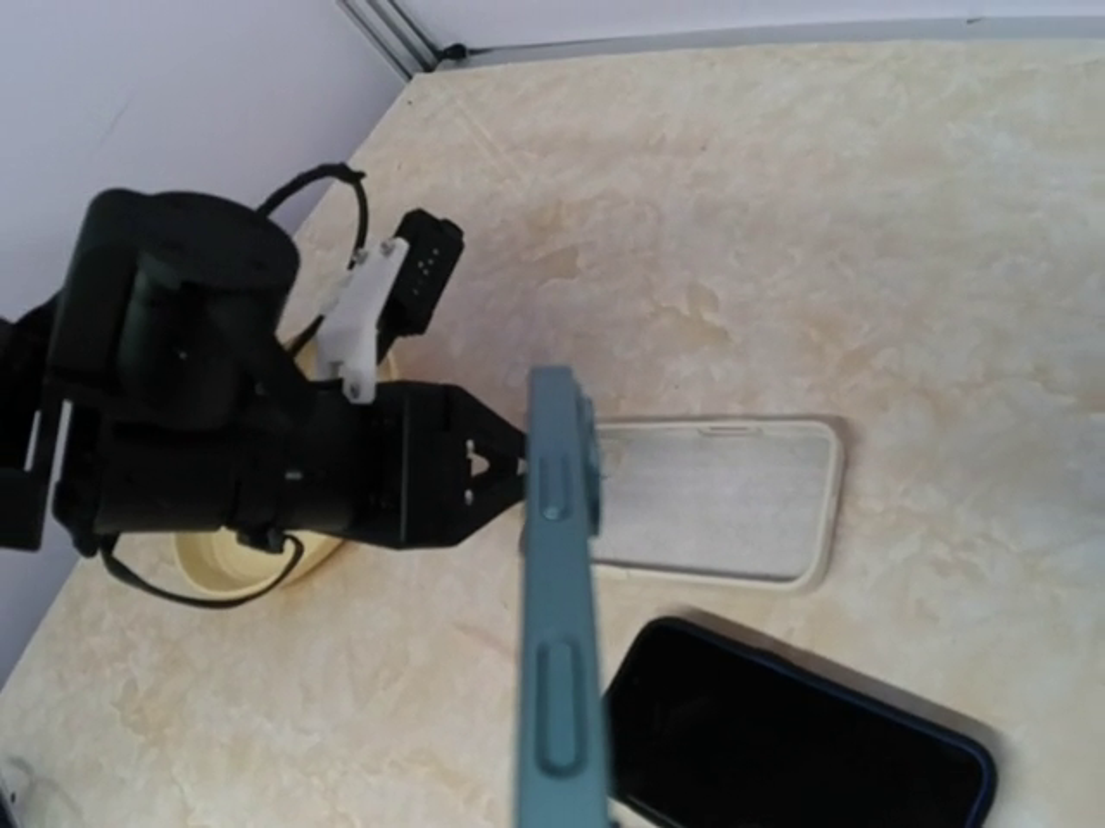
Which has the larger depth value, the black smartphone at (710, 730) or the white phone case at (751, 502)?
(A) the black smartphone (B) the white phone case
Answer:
(B) the white phone case
